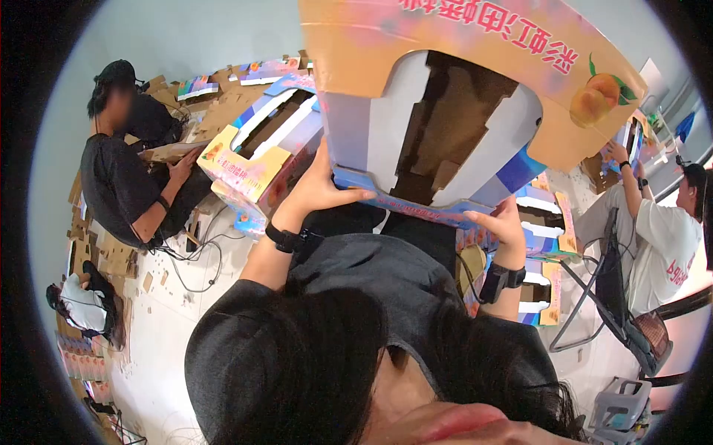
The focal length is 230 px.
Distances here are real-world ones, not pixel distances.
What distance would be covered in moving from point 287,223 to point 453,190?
252mm

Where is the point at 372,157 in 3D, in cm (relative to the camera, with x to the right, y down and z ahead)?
(-0.3, -7.7, 27.1)

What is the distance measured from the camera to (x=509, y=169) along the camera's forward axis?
0.209 meters

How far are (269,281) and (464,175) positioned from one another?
0.328 metres

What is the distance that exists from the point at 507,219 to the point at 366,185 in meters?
0.225

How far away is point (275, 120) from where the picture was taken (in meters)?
0.581

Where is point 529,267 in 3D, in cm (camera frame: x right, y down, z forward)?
(56.3, 17.2, 67.9)

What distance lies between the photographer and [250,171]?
421 mm

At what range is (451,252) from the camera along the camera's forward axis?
47.8 centimetres

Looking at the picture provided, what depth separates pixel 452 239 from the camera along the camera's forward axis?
0.481m

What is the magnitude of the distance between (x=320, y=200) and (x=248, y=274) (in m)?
0.177

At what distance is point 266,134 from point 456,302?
632mm

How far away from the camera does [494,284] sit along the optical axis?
32.0 centimetres

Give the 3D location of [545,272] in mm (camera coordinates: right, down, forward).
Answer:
(646, 199, 667)

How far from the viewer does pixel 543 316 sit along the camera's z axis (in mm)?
603

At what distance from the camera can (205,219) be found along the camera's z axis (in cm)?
92.8

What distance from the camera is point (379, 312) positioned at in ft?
0.845
